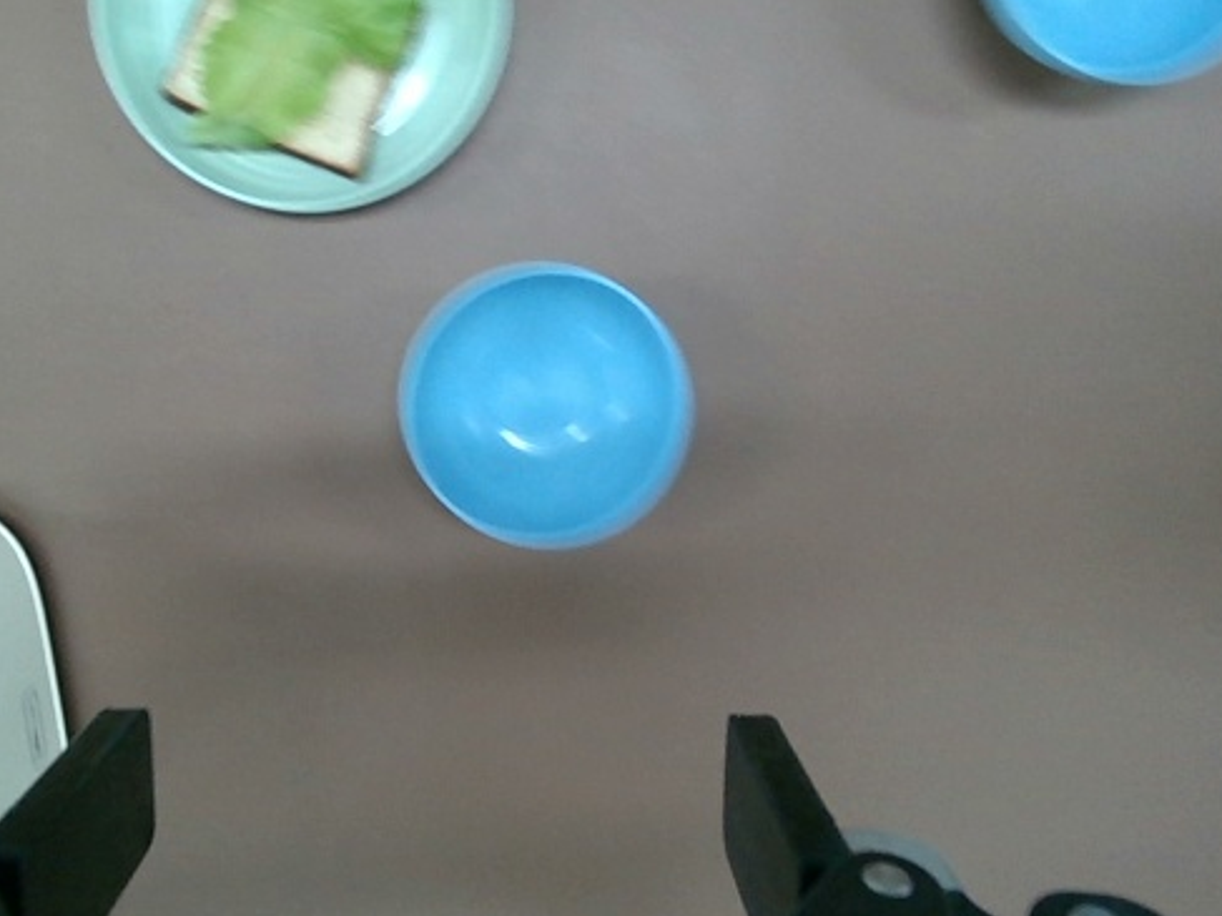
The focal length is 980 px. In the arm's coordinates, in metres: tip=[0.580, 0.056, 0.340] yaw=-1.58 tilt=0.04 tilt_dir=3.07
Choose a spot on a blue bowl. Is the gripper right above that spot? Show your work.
Blue bowl: pixel (543, 400)
Going straight down, the gripper lands at: (487, 401)
Offset right in the image ≈ 0.029 m
Offset up in the image ≈ -0.001 m
Image right, in the arm's axes = (cos(yaw), sin(yaw)) = (cos(-1.58), sin(-1.58)) = (-0.009, -1.000)
Image up, in the arm's axes = (-sin(yaw), cos(yaw)) = (1.000, -0.009)
Move = offset right * image right + offset up * image up = 0.029 * (-0.009, -1.000) + (-0.001) * (1.000, -0.009) = (-0.001, -0.029) m
New position = tip + move = (0.580, 0.056) + (-0.001, -0.029) = (0.579, 0.027) m
Distance to move = sqrt((-0.001)^2 + (-0.029)^2) = 0.029 m
Lined up (within 0.02 m)? 0.029 >= 0.02, so no
